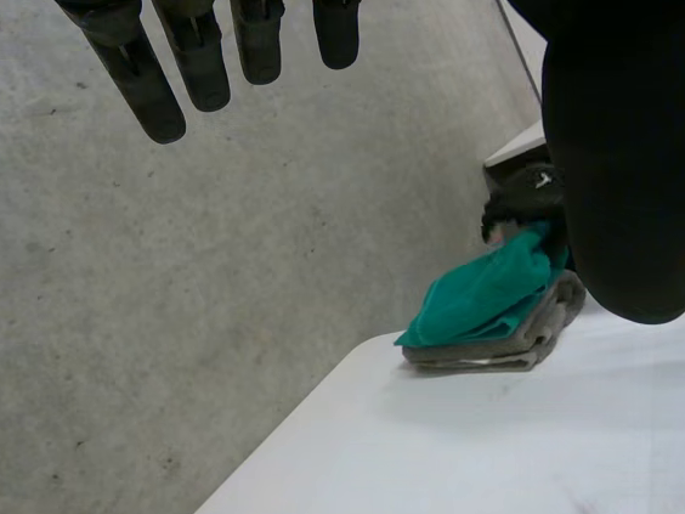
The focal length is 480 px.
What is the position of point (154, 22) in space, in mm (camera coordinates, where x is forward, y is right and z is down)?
(806, -319, -399)

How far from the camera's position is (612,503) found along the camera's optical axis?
34.7cm

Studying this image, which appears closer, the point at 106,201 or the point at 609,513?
the point at 609,513

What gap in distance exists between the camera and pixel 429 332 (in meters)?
0.635

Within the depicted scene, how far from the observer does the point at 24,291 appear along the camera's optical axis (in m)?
0.570

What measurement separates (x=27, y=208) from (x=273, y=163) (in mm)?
443

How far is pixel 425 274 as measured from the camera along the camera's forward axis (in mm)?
1235

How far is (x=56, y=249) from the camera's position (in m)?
0.607

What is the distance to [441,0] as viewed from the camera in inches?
72.44

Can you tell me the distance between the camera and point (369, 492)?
0.495 meters

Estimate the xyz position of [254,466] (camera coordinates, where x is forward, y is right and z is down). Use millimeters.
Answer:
(685, -126, 298)

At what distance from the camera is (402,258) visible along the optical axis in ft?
3.846

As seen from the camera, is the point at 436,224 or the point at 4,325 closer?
the point at 4,325

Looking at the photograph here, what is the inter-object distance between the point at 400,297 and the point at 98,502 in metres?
0.727

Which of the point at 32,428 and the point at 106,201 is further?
the point at 106,201

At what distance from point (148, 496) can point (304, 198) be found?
57.9 cm

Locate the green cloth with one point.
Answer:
[491, 300]

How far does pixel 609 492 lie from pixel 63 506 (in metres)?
0.559
